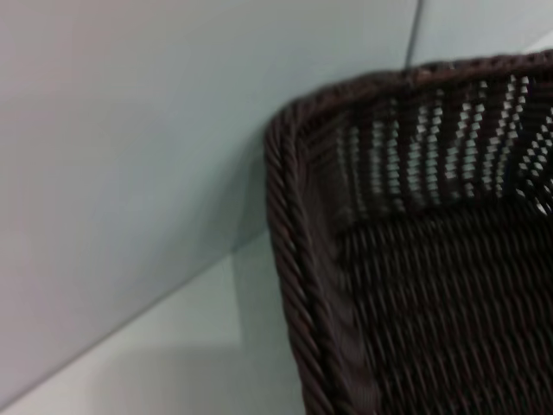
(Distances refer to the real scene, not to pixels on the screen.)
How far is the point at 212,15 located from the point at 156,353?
230 millimetres

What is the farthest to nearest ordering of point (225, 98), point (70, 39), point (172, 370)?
point (172, 370) → point (225, 98) → point (70, 39)

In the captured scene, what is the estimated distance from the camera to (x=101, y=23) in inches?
7.21

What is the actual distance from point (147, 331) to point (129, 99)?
0.638ft

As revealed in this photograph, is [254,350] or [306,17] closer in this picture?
[306,17]

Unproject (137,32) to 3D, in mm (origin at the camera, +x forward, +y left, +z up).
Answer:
(195, 49, 65)

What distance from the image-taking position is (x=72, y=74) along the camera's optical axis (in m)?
0.19

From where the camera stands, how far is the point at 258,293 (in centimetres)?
37.7

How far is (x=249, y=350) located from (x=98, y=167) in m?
0.18

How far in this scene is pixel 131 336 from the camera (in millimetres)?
357

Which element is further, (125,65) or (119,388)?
(119,388)

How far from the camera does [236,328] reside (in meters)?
0.36

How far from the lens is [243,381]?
13.61 inches

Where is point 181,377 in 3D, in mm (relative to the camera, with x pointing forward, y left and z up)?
(345, 58, -109)

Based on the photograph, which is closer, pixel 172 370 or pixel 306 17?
pixel 306 17

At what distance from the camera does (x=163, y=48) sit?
207 mm

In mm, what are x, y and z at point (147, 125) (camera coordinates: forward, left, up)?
(231, 54, 37)

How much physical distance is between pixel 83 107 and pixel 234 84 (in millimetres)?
72

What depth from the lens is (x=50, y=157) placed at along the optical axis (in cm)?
21.2

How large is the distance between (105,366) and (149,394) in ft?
0.12

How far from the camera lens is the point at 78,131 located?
0.695 feet

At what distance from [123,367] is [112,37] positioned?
0.23 metres

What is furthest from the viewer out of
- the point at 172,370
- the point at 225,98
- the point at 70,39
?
the point at 172,370
